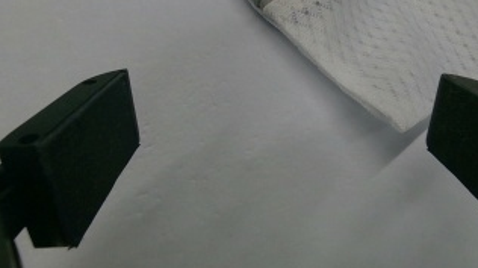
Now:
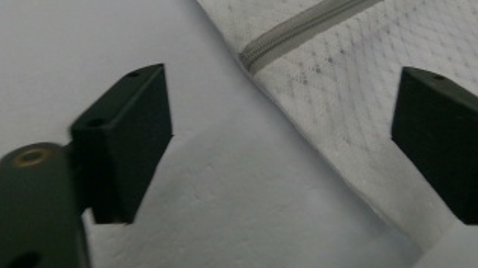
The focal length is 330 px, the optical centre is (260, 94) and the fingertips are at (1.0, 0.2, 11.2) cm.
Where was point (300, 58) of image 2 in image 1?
out of view
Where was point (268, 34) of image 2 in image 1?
out of view
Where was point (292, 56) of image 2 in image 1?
out of view
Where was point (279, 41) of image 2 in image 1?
out of view
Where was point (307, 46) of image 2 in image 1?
out of view
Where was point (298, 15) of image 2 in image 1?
out of view
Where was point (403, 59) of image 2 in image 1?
[390, 2]
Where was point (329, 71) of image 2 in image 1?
[326, 5]
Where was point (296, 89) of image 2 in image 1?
[299, 18]
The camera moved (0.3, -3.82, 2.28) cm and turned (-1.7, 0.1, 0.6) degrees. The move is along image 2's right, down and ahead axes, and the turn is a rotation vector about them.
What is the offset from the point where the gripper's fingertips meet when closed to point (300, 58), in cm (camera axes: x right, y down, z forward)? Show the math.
Match in image 1: out of view, so can't triangulate
Estimated depth ≈ 13.5 cm
Right of the camera = (x - centre x) · depth / focal length = (300 - 260) · 13.5 / 330 = 1.6 cm
Down from the camera = (y - centre y) · depth / focal length = (58 - 94) · 13.5 / 330 = -1.5 cm
From the fingertips = (right, down, depth) - fingertips = (1.6, -1.5, 13.5) - (1.0, 0.2, 11.2) = (0.6, -1.7, 2.3) cm
Would the fingertips close on that exact spot? no
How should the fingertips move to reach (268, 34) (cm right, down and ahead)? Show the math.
Match in image 1: out of view, so can't triangulate
Estimated depth ≈ 13.9 cm
Right of the camera = (x - centre x) · depth / focal length = (268 - 260) · 13.9 / 330 = 0.3 cm
Down from the camera = (y - centre y) · depth / focal length = (34 - 94) · 13.9 / 330 = -2.5 cm
From the fingertips = (right, down, depth) - fingertips = (0.3, -2.5, 13.9) - (1.0, 0.2, 11.2) = (-0.7, -2.7, 2.7) cm
Would the fingertips close on that exact spot? no
